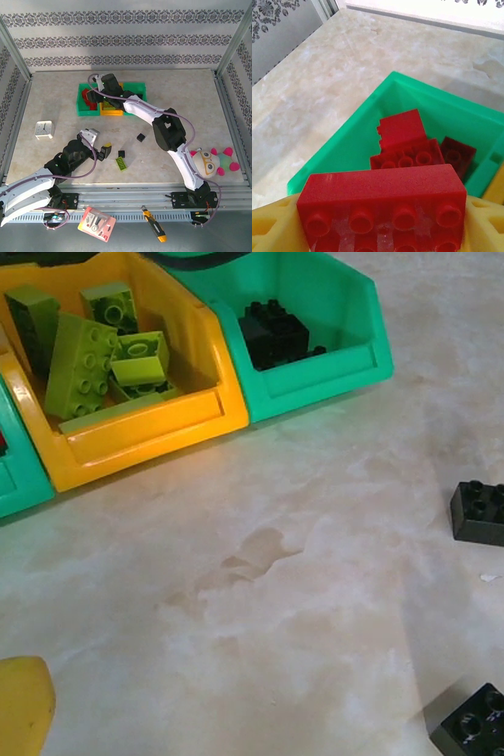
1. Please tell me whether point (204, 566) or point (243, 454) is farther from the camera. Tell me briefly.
That's point (243, 454).
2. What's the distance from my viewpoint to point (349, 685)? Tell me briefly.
It's roughly 0.219 m from the lens.
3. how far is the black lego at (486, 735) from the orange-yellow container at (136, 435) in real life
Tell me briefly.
Approximately 0.228 m.
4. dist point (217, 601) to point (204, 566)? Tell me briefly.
0.024 m
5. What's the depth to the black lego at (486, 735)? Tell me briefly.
About 0.185 m.
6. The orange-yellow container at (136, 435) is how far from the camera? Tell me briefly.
Looks like 0.279 m.
